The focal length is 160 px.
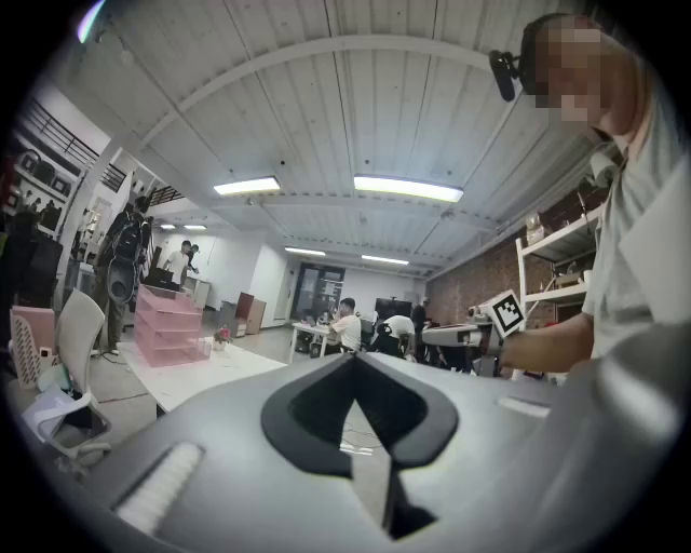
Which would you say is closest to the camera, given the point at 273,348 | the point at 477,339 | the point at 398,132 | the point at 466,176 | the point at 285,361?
the point at 477,339

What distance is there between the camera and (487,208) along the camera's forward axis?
193.4 centimetres

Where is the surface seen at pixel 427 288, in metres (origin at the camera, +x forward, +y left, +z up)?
(4.885, -2.491, -0.447)

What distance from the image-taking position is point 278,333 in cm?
450.4

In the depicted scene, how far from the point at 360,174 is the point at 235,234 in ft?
13.852

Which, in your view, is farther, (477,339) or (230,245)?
(230,245)

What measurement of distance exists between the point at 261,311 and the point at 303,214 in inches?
106.33

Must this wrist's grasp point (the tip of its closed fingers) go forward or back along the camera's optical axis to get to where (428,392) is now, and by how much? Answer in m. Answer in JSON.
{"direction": "back", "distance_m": 0.048}

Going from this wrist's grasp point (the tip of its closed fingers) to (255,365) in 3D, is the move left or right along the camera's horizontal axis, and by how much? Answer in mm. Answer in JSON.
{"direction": "left", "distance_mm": 523}

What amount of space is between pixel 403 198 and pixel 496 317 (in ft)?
8.170

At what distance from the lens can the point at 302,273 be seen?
5190 mm

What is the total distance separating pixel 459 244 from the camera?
10.535 ft

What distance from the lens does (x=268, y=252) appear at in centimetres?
421.1

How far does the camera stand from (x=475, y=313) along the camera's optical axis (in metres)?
0.262

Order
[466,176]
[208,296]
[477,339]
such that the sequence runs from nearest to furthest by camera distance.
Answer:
[477,339]
[466,176]
[208,296]

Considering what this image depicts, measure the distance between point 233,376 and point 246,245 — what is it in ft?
13.975

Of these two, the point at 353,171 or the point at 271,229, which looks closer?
the point at 353,171

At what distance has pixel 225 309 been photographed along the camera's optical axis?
3187 millimetres

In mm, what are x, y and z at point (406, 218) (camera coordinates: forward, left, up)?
(2782, -1048, 1023)

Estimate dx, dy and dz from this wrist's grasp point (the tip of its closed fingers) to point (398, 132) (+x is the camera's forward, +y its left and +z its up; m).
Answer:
(1.178, -0.496, 1.490)

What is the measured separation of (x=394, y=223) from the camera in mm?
3002

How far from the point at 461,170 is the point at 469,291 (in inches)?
92.82

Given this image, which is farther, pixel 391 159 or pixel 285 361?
pixel 285 361

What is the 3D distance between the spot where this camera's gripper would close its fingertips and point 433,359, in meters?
2.774

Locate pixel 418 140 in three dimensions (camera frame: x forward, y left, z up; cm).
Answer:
(132.8, -72.0, 139.0)

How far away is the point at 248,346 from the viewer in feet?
9.314

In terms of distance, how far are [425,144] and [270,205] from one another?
2608 millimetres
